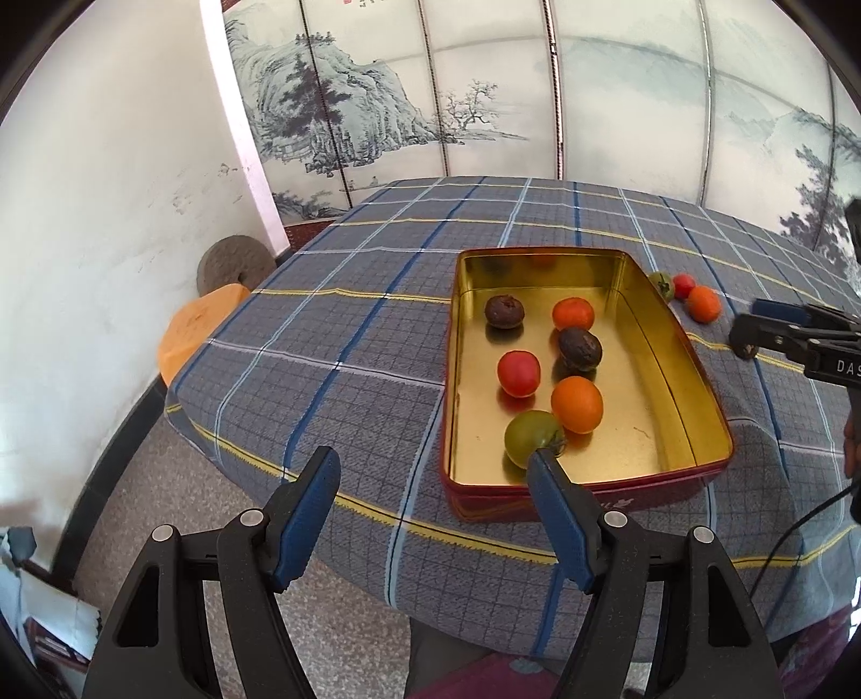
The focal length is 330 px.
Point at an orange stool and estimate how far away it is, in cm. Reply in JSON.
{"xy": [199, 328], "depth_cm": 71.0}
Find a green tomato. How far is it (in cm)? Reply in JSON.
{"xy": [530, 436], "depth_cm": 17.8}
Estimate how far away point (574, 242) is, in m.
0.396
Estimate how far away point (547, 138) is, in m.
0.812
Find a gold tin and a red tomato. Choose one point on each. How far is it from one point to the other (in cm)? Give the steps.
Gold tin: at (694, 376), depth ≈ 17.5 cm
Red tomato: at (519, 373), depth ≈ 22.0 cm
Difference across the image ≈ 12.2 cm
Depth difference = 22.0 - 17.5 = 4.5 cm
Straight-line distance = √(difference across the image² + depth difference²) = √(12.2² + 4.5²) = 13.0 cm
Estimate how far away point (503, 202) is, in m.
0.528
